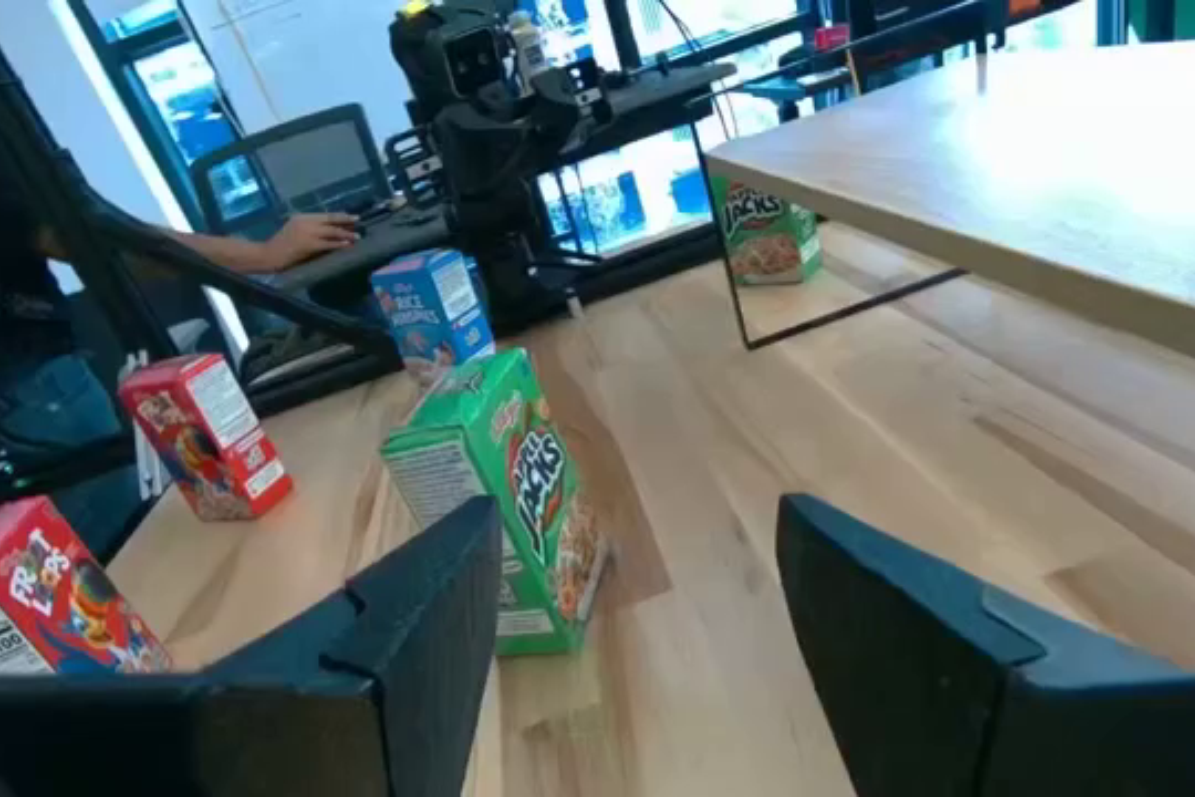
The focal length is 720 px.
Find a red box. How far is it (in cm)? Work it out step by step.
Pixel: (184, 399)
Opposite edges: (161, 362), (260, 514)
Size in the image = √((260 - 161)² + (514 - 362)²) = 181 px
Physical size ≈ 13.1 cm
Distance = focal length × physical size / size in the image = 720 × 13.1 / 181 = 52.1 cm
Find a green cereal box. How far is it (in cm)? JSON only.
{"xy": [474, 446], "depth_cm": 27.1}
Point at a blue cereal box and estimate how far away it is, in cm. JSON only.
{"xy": [425, 297], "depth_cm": 57.5}
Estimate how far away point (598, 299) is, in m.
0.75
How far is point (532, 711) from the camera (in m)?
0.30
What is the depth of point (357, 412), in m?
0.68
